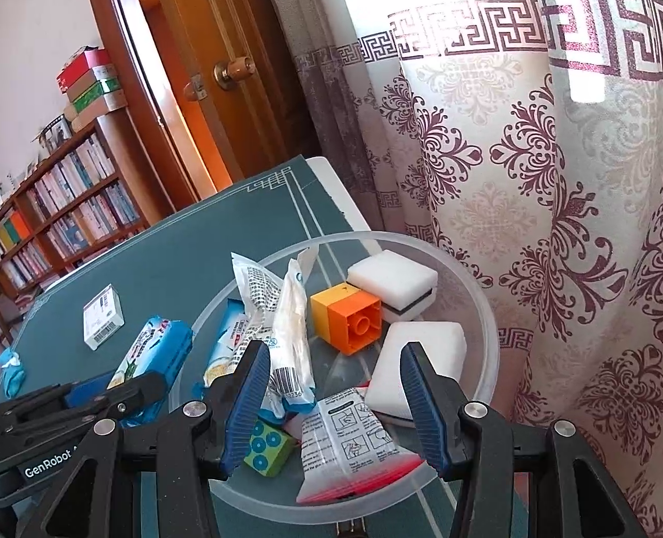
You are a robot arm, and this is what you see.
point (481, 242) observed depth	318 millimetres
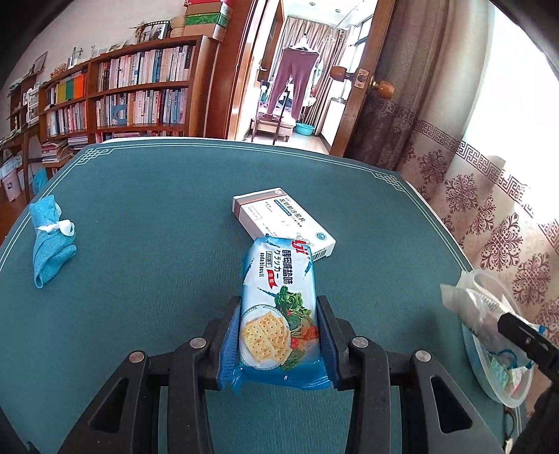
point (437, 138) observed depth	531 millimetres
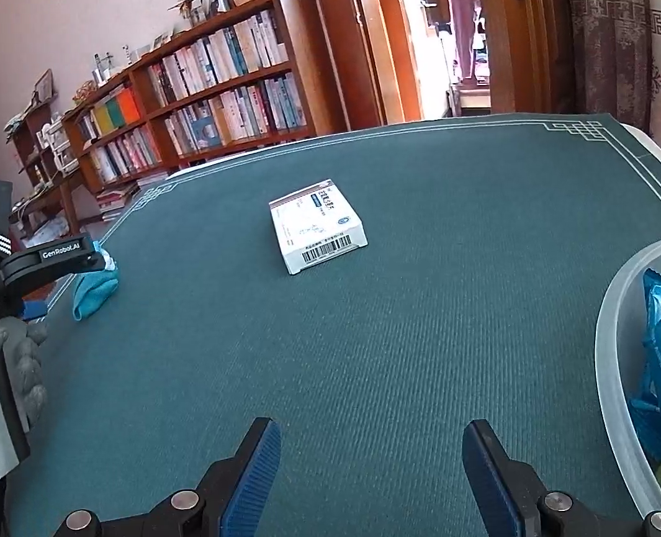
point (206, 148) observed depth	1549 millimetres
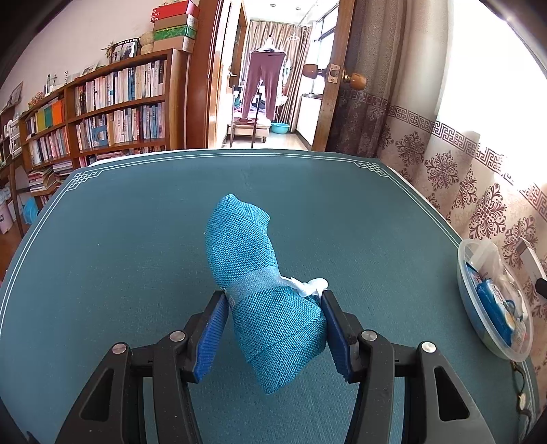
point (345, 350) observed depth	70 millimetres
